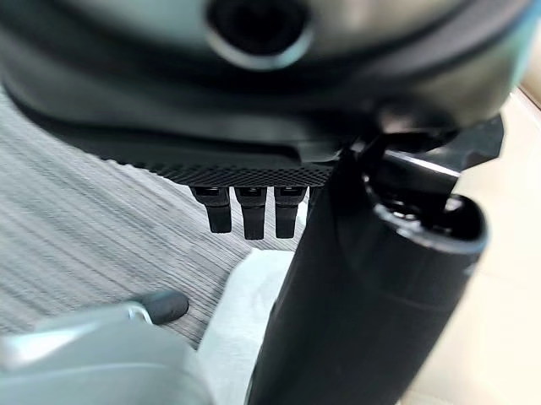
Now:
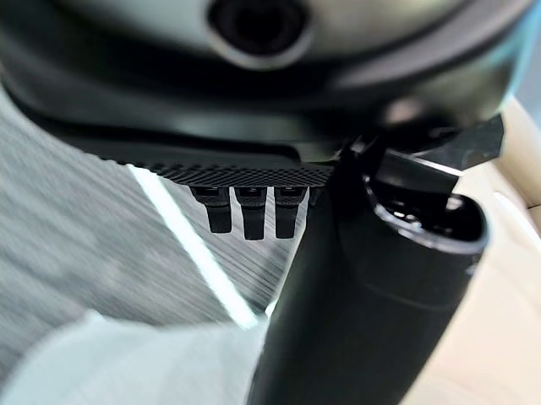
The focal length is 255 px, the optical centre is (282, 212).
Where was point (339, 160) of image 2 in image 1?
on the gripper
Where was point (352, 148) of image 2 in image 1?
on the gripper
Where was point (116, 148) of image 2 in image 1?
on the gripper
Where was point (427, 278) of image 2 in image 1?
on the gripper
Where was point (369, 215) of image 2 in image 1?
on the gripper
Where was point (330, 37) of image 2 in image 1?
on the gripper
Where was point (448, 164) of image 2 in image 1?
on the gripper
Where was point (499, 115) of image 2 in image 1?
on the gripper
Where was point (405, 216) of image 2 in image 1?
on the gripper
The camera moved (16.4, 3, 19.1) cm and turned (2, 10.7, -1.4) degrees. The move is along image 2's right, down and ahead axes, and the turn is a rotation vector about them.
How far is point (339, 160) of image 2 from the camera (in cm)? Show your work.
Match in image 1: it moves with the camera, so can't triangulate
Depth by eye ≈ 6.5 cm
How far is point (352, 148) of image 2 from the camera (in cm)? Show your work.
Match in image 1: it moves with the camera, so can't triangulate
Depth by eye ≈ 6.1 cm
